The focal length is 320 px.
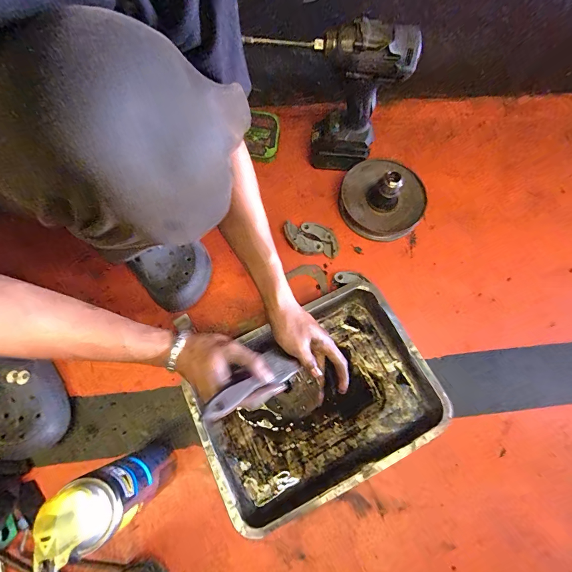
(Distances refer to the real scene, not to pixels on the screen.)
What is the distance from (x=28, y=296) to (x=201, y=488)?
35.2 cm

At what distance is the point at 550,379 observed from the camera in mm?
542

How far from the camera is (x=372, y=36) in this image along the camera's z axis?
1.386ft

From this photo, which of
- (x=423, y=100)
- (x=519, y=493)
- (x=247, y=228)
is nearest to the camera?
(x=247, y=228)

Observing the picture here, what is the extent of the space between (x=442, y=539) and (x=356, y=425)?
19.4 cm

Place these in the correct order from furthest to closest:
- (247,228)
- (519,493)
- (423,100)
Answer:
(423,100), (519,493), (247,228)

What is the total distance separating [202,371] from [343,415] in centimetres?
25.7

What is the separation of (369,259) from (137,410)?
1.555ft

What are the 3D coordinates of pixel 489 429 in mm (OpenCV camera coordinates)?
(328, 232, 513)

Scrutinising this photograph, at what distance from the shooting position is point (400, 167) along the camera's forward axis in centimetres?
61.4

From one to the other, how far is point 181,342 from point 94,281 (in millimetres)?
267

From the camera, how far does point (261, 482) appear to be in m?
0.467

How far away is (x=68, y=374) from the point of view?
1.675 ft

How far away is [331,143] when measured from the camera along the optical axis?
0.602 m

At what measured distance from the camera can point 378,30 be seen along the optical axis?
0.425m

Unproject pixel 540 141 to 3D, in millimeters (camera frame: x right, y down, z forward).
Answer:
(556, -316, 695)

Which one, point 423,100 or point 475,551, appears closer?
point 475,551

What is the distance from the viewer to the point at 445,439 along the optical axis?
0.501m

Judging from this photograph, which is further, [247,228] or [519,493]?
[519,493]

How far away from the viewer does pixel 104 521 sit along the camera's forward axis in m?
0.295

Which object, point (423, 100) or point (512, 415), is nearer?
point (512, 415)

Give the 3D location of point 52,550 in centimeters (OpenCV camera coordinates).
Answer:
(-17.9, 20.3, 24.5)

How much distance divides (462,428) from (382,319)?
210mm
